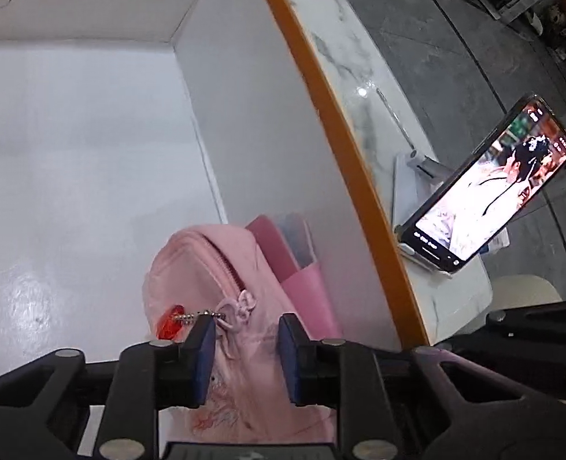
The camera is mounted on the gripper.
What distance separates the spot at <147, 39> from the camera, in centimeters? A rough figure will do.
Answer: About 29 centimeters
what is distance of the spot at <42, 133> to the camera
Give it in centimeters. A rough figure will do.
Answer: About 22 centimeters
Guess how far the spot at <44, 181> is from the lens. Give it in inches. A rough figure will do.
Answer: About 9 inches
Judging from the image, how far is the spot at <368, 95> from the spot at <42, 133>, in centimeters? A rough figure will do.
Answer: About 33 centimeters
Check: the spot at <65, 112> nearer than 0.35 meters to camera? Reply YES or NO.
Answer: YES
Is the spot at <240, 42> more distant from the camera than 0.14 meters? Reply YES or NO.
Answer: YES
